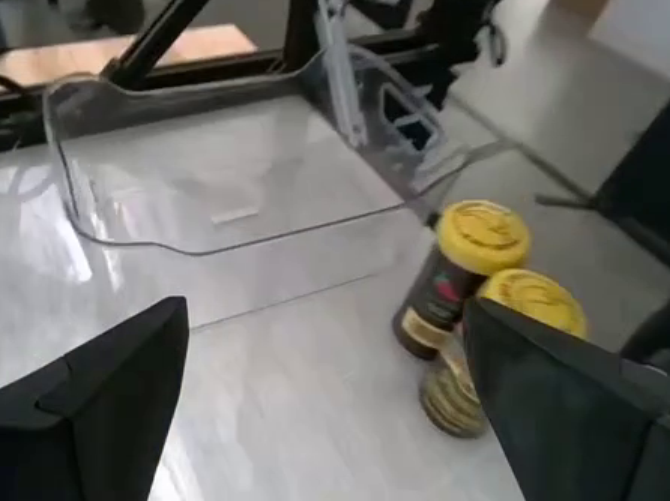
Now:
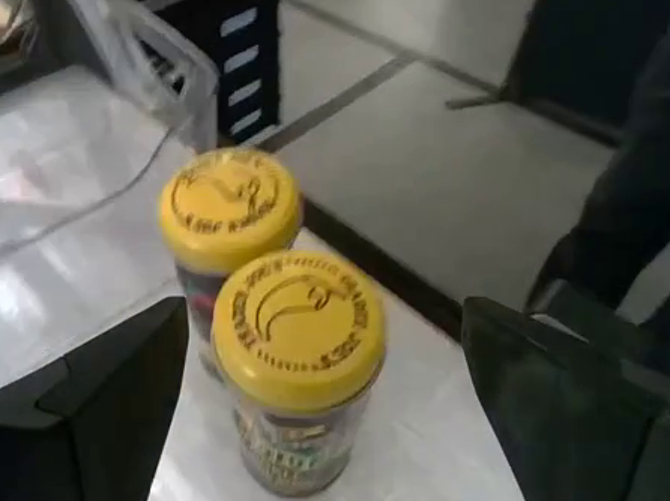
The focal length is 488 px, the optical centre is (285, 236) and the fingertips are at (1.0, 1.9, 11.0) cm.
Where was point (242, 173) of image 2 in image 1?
[497, 218]
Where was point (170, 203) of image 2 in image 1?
[452, 223]
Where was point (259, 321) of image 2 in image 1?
[520, 302]
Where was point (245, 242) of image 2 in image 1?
[503, 258]
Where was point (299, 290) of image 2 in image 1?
[538, 292]
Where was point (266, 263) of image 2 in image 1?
[518, 272]
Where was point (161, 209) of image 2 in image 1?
[443, 226]
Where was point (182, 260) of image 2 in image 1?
[458, 260]
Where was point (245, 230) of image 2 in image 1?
[502, 252]
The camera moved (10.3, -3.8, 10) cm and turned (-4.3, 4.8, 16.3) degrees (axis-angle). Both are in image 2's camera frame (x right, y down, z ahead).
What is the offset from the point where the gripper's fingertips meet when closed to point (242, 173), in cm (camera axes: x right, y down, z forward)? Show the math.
Same point in image 1: (497, 218)
Lens distortion: small
Without the rotation = (497, 218) rotated by (4.3, -4.8, -16.3) degrees = (434, 131)
Parallax in x = 434 − 242 = 192 px
Pixels from centre = 434 − 285 = 149 px
Depth = (focal length × move right − pixels from centre × move ahead) ÷ parallax = (488 × 10.3 − 149 × 10) ÷ 192 = (5026.4 − 1490) ÷ 192 = 3536.4 ÷ 192 = 18.4 cm
Right of the camera = (x − centre x) × depth ÷ focal length = (242 − 285) × 18.4 ÷ 488 = -1.6 cm
Down from the camera = (y − centre y) × depth ÷ focal length = (173 − 236) × 18.4 ÷ 488 = -2.4 cm
From the fingertips = (right, down, depth) − fingertips = (-1.6, -2.4, 18.4) − (1.0, 1.9, 11.0) = (-2.6, -4.3, 7.4) cm
Is that point where the fingertips would close? no
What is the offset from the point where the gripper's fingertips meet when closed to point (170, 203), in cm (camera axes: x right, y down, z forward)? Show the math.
Same point in image 1: (452, 223)
Lens distortion: small
Without the rotation = (452, 223) rotated by (4.3, -4.8, -16.3) degrees = (394, 147)
Parallax in x = 394 − 170 = 224 px
Pixels from centre = 394 − 285 = 109 px
Depth = (focal length × move right − pixels from centre × move ahead) ÷ parallax = (488 × 10.3 − 109 × 10) ÷ 224 = (5026.4 − 1090) ÷ 224 = 3936.4 ÷ 224 = 17.6 cm
Right of the camera = (x − centre x) × depth ÷ focal length = (170 − 285) × 17.6 ÷ 488 = -4.1 cm
Down from the camera = (y − centre y) × depth ÷ focal length = (203 − 236) × 17.6 ÷ 488 = -1.2 cm
From the fingertips = (right, down, depth) − fingertips = (-4.1, -1.2, 17.6) − (1.0, 1.9, 11.0) = (-5.1, -3.1, 6.6) cm
Is that point where the fingertips would close? no
